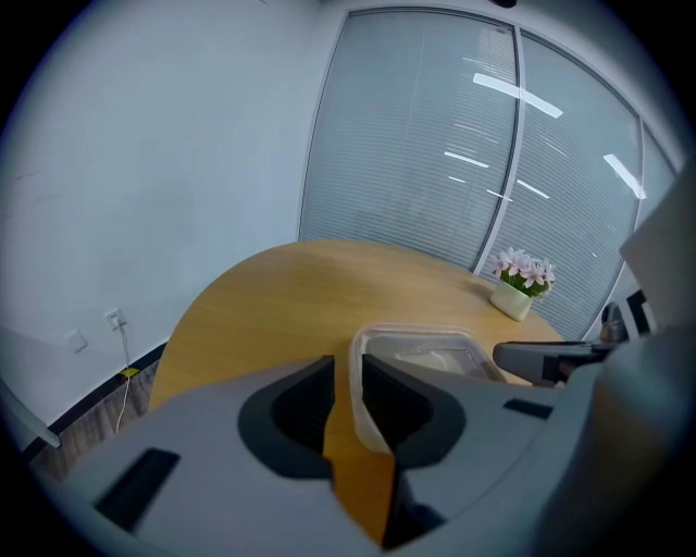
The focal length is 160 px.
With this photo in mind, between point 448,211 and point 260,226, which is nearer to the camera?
point 448,211

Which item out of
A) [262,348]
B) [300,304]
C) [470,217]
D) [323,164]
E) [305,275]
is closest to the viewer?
[262,348]

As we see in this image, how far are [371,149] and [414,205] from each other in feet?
1.13

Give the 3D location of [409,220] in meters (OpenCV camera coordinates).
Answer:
(0.294, -0.282, 0.736)

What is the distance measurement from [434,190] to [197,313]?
879 millimetres

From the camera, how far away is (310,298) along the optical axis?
243mm

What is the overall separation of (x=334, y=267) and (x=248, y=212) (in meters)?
0.69

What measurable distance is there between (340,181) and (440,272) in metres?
0.66

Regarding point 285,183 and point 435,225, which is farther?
point 285,183

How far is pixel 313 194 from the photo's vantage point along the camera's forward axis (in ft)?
2.79

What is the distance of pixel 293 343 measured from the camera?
167mm

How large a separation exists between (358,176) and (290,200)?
1.336 ft

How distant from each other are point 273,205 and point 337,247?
1.885 ft

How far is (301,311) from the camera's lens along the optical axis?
21.3cm

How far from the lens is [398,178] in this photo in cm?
68.2

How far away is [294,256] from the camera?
36.5 centimetres

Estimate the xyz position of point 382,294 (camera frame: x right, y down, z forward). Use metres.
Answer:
(0.063, 0.029, 0.299)

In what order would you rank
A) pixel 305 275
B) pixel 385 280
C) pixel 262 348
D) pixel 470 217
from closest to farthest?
pixel 262 348, pixel 305 275, pixel 385 280, pixel 470 217

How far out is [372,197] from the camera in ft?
2.48

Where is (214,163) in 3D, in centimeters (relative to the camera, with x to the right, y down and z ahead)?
(-59.9, -51.8, 52.1)

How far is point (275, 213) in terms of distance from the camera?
0.84 m

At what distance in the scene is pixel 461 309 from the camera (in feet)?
1.02
